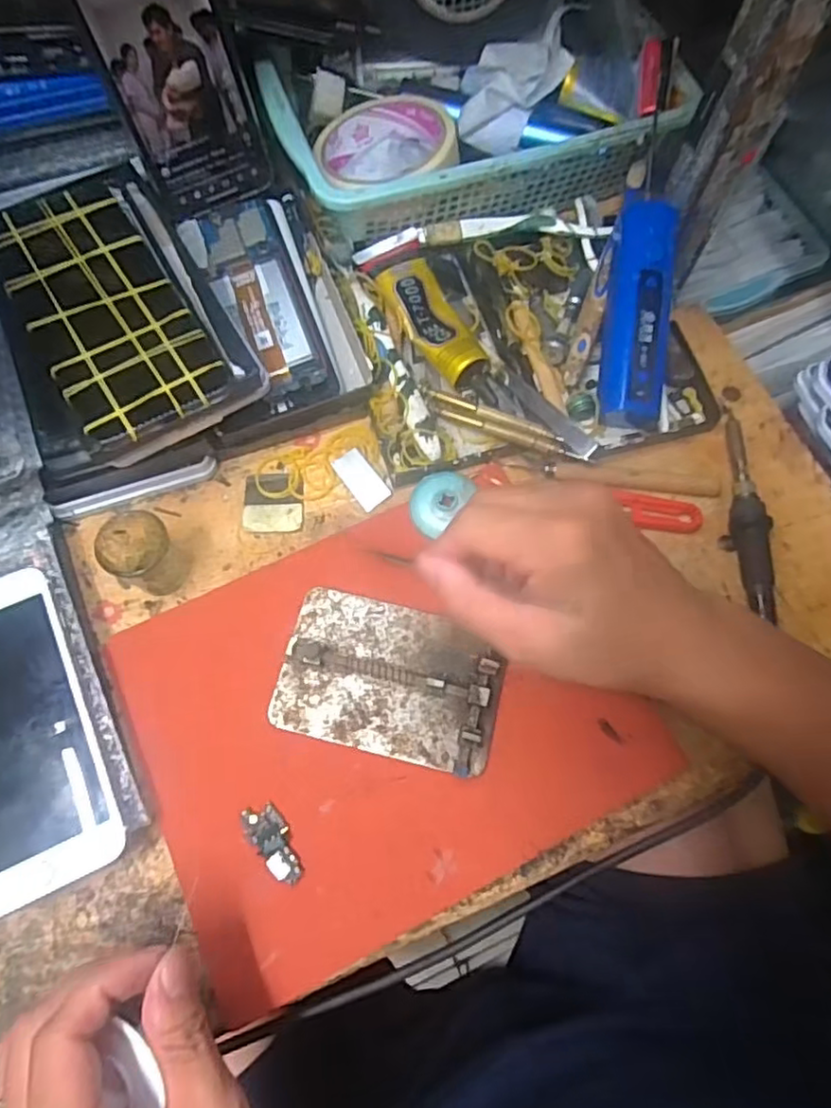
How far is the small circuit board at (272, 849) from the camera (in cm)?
31.5
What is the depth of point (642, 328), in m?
0.38
